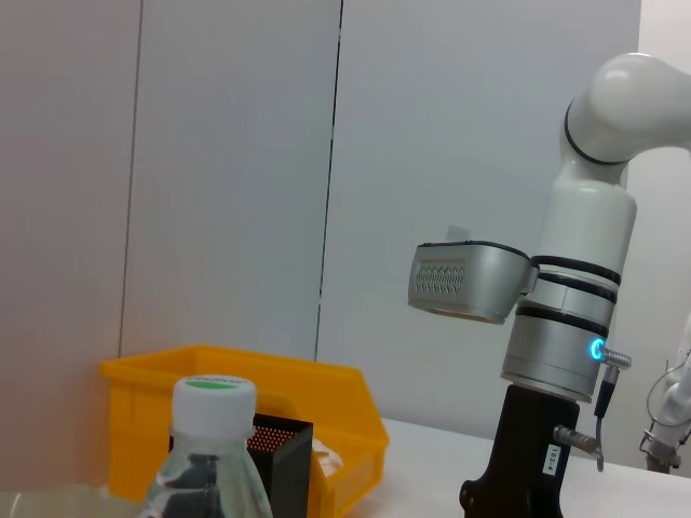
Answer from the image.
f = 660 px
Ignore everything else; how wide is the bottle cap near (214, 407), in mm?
30 millimeters
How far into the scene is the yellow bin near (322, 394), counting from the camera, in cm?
61.5 centimeters
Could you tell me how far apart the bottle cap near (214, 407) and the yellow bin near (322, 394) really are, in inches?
15.1 inches
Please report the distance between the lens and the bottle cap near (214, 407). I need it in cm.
23.9 centimeters
